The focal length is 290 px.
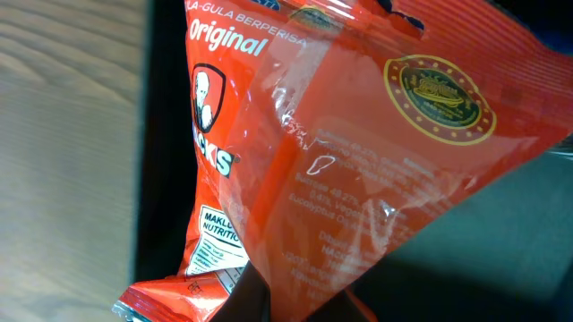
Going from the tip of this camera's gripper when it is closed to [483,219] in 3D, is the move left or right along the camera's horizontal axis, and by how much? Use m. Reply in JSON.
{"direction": "right", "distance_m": 0.106}

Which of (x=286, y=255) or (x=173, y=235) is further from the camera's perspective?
(x=173, y=235)

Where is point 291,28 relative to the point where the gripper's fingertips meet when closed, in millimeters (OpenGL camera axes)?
(3, 79, -3)

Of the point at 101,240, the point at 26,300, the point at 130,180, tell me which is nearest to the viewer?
the point at 130,180

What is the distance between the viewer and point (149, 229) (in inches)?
8.53

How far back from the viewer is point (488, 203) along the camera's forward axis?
14.9 cm

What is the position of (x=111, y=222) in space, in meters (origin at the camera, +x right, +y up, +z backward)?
(-0.135, -0.049, -0.226)

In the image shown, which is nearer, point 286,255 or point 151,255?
point 286,255

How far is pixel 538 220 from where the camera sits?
0.475 ft

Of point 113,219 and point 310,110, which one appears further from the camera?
point 113,219

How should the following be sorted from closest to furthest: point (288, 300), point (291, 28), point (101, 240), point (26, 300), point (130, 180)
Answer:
point (288, 300), point (291, 28), point (130, 180), point (101, 240), point (26, 300)

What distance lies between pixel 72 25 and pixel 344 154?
21.4 cm

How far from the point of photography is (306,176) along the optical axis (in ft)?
0.261

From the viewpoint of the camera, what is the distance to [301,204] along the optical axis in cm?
7.8

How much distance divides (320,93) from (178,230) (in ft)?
0.543

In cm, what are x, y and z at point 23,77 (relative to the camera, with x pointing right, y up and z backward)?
(-19.5, 6.2, -21.6)

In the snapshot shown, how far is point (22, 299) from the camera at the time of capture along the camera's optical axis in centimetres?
28.1

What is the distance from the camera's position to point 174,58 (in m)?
0.179

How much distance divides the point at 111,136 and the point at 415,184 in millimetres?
203

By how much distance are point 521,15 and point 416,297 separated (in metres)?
0.153

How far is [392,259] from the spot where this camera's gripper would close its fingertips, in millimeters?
101

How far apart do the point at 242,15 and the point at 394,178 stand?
2.91 inches

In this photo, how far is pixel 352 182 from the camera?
80 millimetres

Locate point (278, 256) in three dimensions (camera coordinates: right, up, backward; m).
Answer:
(-0.001, -0.025, -0.075)

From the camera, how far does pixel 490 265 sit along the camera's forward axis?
0.156 meters

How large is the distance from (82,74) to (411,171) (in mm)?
221

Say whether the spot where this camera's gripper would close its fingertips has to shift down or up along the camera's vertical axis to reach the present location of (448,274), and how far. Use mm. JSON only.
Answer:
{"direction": "down", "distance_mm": 30}
